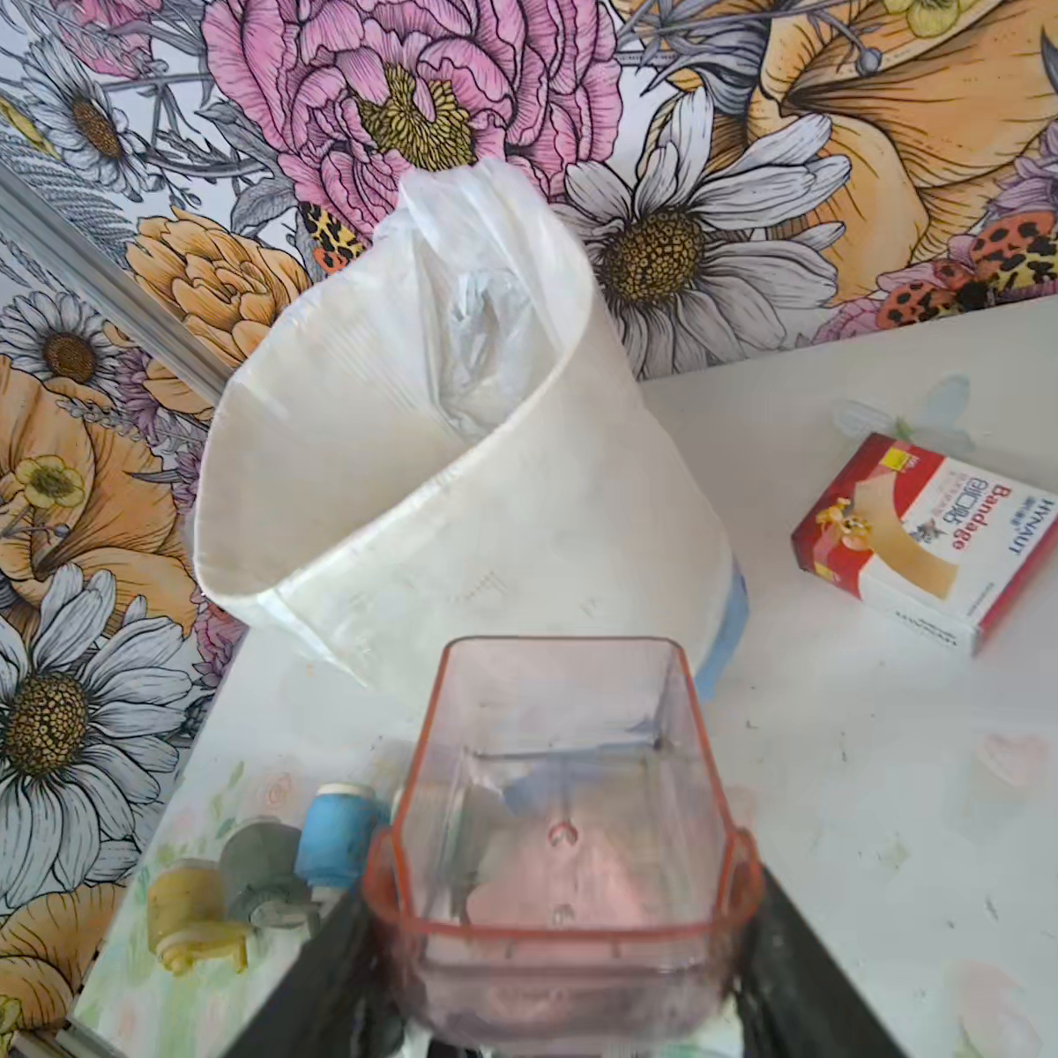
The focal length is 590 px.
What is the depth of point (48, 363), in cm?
67.1
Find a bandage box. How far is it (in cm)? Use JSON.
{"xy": [930, 534], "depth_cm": 40.1}
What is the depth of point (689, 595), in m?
0.327
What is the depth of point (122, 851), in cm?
70.6
